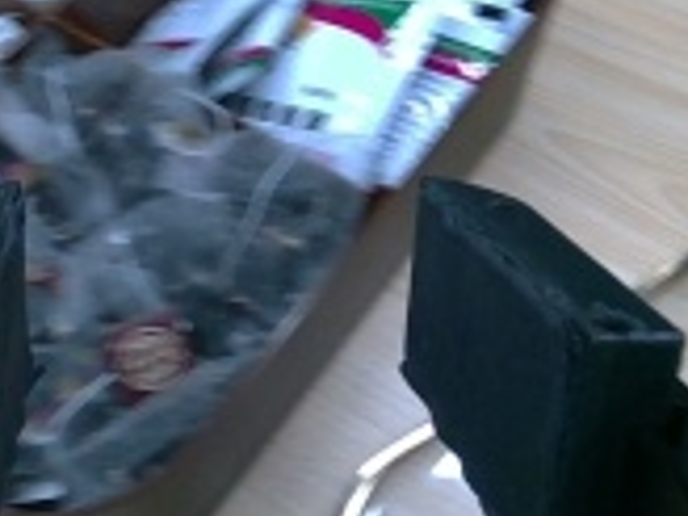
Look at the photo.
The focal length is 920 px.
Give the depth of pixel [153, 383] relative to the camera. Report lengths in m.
0.215 m
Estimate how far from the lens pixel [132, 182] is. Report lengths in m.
0.247 m
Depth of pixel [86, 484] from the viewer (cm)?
20.4 cm
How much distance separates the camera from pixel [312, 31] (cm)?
28.8 cm
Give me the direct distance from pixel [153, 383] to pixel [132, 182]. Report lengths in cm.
6.2 cm
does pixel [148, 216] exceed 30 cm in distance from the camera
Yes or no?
no
